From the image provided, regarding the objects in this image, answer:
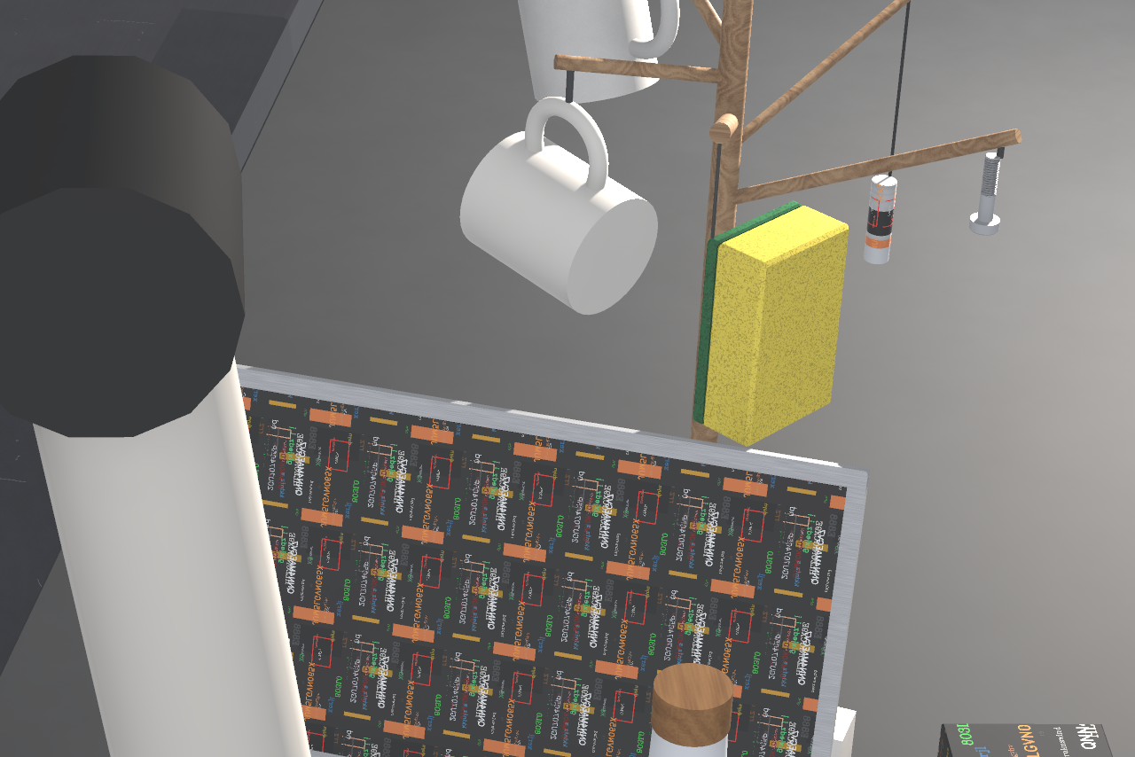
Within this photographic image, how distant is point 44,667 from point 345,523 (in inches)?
8.88

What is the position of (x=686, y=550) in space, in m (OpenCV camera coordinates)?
(0.058, 0.083, 1.501)

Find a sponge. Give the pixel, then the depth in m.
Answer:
(770, 322), 1.495 m

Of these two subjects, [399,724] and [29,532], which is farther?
[29,532]

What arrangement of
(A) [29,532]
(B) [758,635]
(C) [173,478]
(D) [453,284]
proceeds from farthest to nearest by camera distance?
(A) [29,532] → (D) [453,284] → (B) [758,635] → (C) [173,478]

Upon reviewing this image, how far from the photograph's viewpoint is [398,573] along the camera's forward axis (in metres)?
1.538

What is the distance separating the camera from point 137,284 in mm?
930

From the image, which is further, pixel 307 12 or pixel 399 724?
pixel 307 12

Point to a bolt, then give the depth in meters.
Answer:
(987, 199), 1.551 meters

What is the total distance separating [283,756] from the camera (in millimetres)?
1058

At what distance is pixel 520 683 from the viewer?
5.048 ft

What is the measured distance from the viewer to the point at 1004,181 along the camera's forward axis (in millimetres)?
2230

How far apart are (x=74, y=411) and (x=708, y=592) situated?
0.604 metres

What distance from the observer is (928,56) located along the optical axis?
95.17 inches

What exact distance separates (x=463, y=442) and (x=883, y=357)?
1.800 feet

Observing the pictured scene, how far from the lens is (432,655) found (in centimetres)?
154.5

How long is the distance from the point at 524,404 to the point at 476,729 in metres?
0.407

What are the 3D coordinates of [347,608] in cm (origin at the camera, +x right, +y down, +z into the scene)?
(-11.0, 11.5, 154.9)

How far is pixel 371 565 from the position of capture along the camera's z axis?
1.540 m
